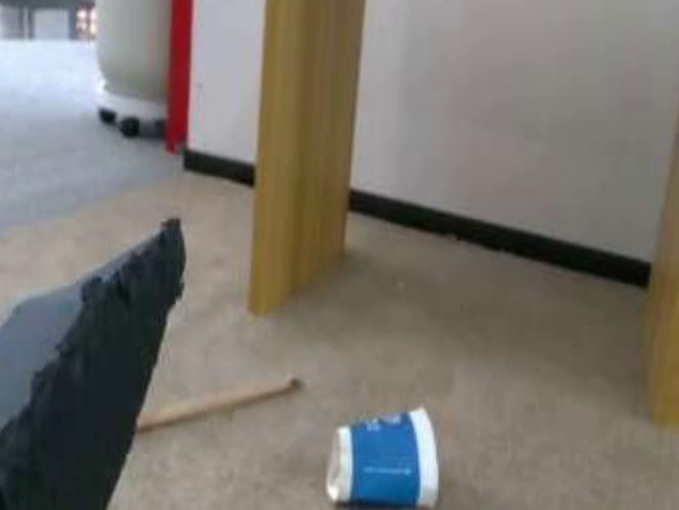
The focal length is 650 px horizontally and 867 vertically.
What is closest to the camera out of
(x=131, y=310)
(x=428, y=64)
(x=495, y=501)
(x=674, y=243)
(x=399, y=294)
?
(x=131, y=310)

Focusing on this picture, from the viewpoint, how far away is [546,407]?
960 mm

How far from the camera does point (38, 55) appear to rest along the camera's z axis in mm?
3523

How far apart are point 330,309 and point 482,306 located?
0.314 m

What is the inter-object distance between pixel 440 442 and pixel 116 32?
1695 mm

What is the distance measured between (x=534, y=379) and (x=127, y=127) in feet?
5.289

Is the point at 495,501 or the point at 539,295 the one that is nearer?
the point at 495,501

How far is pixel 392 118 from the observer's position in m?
1.664

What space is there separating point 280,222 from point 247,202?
1.856 feet

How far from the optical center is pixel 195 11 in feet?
5.997

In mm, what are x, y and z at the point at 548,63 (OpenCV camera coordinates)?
(504, -344, 1513)

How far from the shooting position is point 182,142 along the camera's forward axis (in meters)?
2.066

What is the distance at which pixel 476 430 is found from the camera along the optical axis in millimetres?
892

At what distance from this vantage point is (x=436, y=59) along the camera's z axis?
1.606 m

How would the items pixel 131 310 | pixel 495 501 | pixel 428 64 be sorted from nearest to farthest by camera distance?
1. pixel 131 310
2. pixel 495 501
3. pixel 428 64

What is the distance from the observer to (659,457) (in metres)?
0.872

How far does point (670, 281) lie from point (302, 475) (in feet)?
2.071

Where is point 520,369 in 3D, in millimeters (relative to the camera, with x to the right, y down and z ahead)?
(303, 142, 1056)

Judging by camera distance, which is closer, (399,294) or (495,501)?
(495,501)

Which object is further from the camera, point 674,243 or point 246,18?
point 246,18

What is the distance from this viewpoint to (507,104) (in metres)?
1.560

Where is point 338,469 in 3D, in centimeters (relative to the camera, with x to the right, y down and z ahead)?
(0.1, 18.1, 73.5)

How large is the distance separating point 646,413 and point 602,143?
663 millimetres
